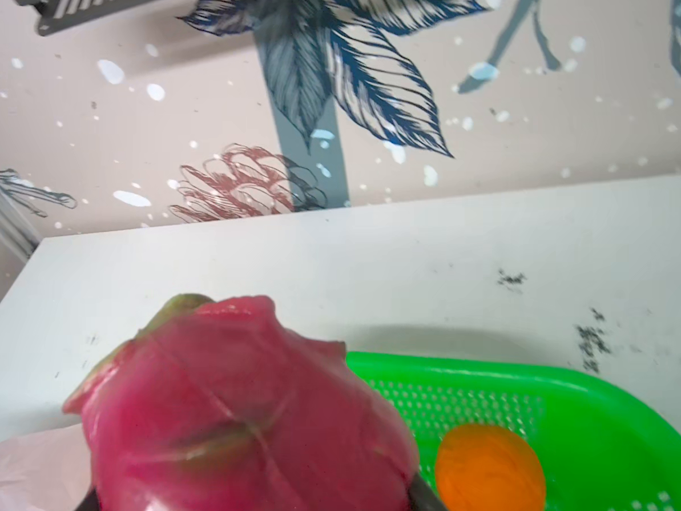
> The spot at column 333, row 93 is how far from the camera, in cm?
50.5
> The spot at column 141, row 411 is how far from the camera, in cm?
6.7
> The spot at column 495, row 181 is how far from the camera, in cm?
58.7
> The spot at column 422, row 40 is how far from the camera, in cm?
46.9
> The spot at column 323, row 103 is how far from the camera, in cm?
51.2
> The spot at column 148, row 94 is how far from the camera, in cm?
49.5
